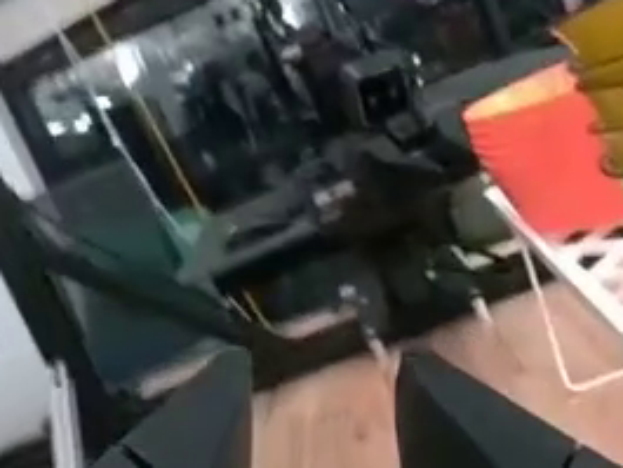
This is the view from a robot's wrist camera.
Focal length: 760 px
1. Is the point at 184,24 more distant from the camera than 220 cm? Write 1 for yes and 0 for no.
1
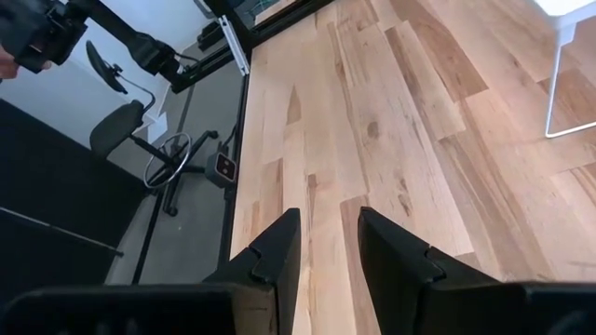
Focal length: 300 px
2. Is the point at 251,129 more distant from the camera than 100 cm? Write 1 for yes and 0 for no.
0
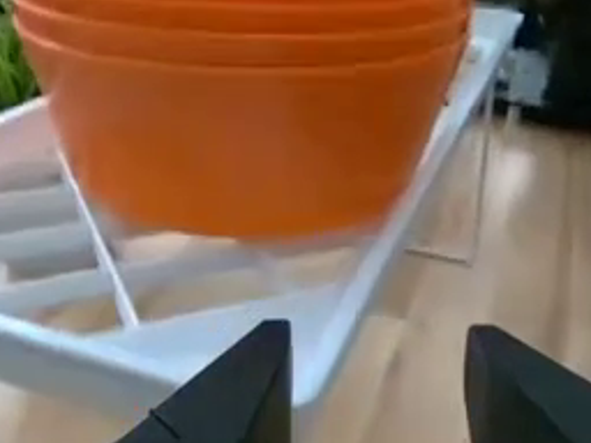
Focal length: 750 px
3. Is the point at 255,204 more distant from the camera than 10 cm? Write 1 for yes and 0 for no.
1
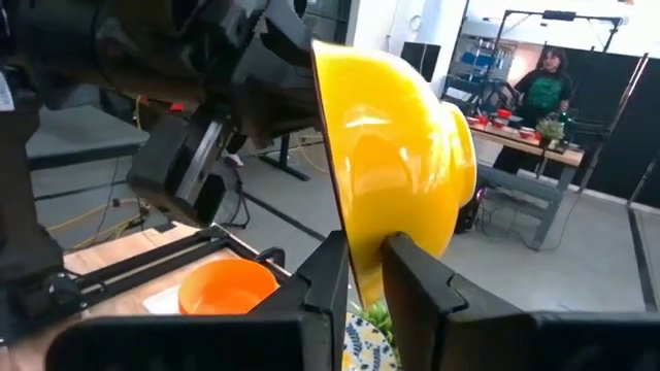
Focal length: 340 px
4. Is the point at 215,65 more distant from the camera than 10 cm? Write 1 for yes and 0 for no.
1
